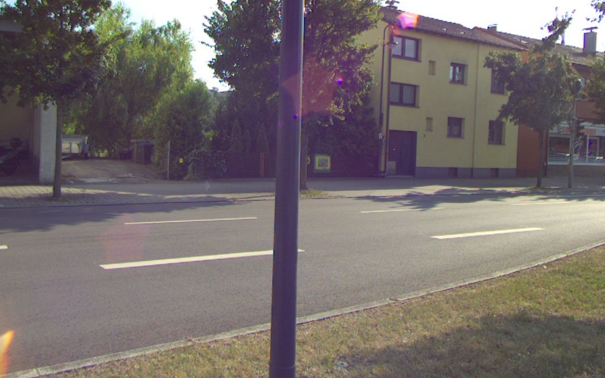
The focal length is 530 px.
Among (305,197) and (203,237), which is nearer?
(203,237)

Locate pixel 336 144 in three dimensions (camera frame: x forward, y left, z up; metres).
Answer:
(25.21, -1.54, 2.02)

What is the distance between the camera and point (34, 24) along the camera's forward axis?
12711mm

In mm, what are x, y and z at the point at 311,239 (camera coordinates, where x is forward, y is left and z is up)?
(8729, -132, -771)

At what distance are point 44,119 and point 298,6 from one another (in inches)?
634

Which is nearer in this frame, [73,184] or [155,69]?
[73,184]

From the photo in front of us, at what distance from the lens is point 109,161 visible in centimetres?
2219

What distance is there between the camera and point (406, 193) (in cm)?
1826

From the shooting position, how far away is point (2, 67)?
40.9 feet

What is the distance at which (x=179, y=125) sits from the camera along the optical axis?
22.7 metres

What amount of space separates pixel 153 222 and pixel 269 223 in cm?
222

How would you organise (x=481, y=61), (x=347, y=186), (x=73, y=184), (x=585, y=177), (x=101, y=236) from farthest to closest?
1. (x=585, y=177)
2. (x=481, y=61)
3. (x=347, y=186)
4. (x=73, y=184)
5. (x=101, y=236)

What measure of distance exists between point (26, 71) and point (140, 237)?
24.1 feet

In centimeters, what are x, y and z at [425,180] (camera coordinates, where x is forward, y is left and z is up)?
(2385, -527, 37)

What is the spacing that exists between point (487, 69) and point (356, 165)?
10.5 m

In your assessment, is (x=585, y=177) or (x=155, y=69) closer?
(x=155, y=69)

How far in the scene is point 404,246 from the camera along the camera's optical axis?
27.3 feet

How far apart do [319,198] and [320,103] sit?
3572 millimetres

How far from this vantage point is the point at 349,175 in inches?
948

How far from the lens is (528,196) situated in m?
18.8

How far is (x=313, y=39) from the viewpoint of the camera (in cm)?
1696

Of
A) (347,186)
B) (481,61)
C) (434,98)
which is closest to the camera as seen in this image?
(347,186)

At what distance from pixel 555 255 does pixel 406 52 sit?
21.4 meters
